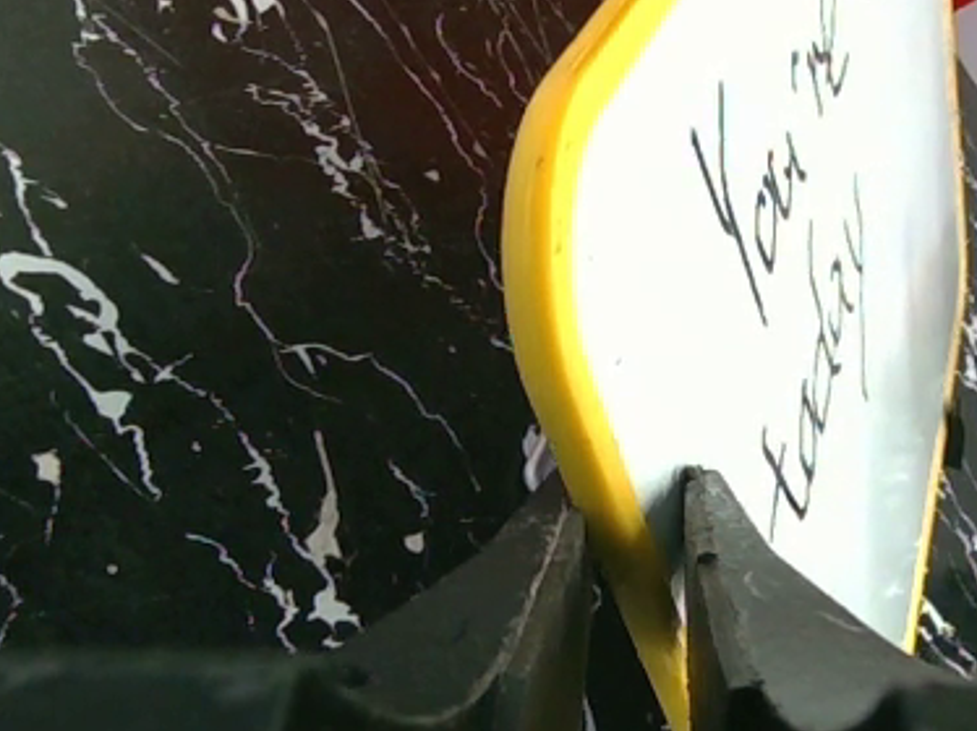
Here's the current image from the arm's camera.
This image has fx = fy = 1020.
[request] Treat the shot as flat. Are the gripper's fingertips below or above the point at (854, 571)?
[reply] The gripper's fingertips appear above the point at (854, 571) in the shot.
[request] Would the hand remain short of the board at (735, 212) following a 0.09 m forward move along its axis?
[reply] no
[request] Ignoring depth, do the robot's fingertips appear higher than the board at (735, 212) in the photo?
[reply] No.
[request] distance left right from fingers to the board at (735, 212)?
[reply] Roughly 0.016 m right for the board at (735, 212).
